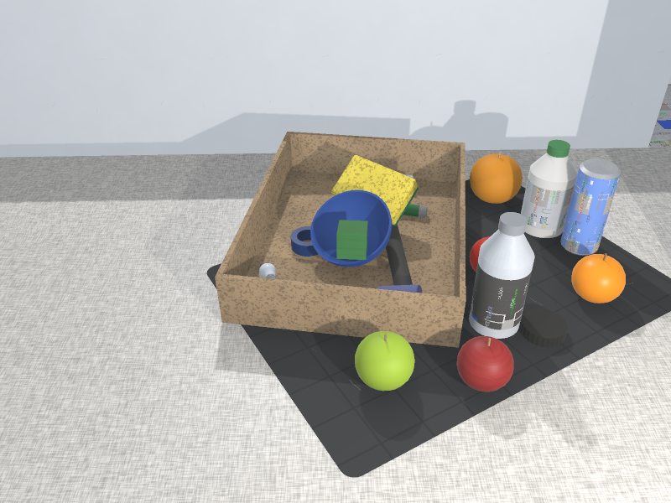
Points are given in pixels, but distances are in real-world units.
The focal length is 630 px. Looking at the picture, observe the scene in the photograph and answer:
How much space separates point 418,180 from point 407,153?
5.4 centimetres

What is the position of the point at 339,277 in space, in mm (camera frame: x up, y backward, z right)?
(-37, -881, 5)

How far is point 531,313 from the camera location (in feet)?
2.628

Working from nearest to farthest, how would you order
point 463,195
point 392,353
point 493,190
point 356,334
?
point 392,353 → point 356,334 → point 463,195 → point 493,190

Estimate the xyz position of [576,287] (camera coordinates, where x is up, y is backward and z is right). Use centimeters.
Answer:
(-4.6, -82.6, 31.4)

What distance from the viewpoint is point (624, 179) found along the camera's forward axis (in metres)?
1.094

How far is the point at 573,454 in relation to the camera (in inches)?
25.67

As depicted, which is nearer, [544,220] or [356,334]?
[356,334]

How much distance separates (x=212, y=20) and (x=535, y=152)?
0.652 meters

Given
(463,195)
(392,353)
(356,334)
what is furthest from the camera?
(463,195)

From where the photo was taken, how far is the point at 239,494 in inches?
24.39

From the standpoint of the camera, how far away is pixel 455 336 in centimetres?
76.5

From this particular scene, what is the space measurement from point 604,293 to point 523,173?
0.366m

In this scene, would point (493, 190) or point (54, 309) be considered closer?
point (54, 309)

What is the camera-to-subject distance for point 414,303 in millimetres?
745

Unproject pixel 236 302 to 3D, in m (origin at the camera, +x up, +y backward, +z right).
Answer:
(-0.063, -0.789, -0.123)

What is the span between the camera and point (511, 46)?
4.038 ft

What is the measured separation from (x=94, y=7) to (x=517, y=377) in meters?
0.992

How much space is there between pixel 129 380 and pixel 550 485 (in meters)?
0.472

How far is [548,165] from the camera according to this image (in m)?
0.903

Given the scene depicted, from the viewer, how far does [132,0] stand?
1.169m

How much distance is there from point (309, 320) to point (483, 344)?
0.216 m

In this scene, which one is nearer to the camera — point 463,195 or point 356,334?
point 356,334
